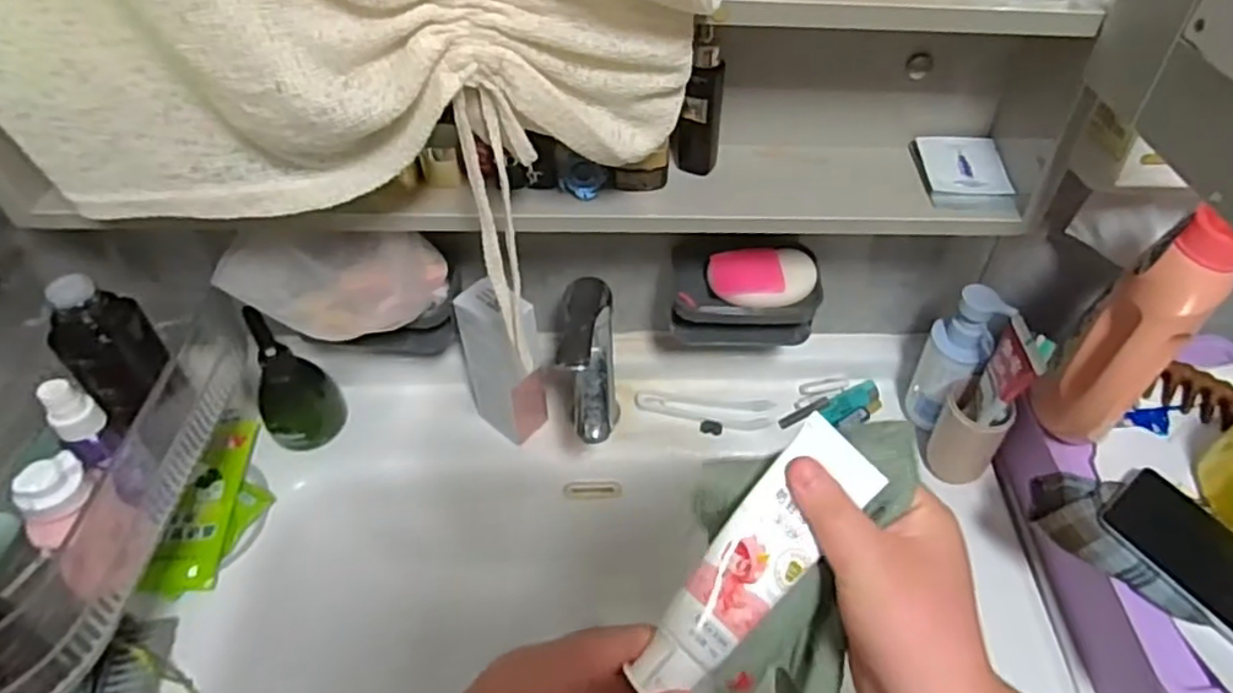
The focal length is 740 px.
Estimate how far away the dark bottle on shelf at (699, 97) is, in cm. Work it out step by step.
Opposite edges: (709, 19), (691, 174)
True size: about 11.3 cm
Size in pixels = sqrt((709 - 691)^2 + (174 - 19)^2) = 156 px
Distance from the camera = focal length * true size / size in pixels = 740 * 11.3 / 156 = 53.6 cm
